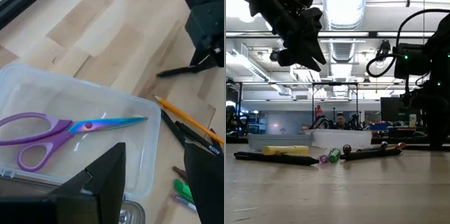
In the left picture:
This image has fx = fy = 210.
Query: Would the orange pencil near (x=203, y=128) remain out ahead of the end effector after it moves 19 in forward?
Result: No.
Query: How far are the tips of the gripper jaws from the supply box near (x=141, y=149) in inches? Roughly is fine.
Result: Approx. 8 in.
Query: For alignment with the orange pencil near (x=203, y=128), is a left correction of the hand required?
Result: No.
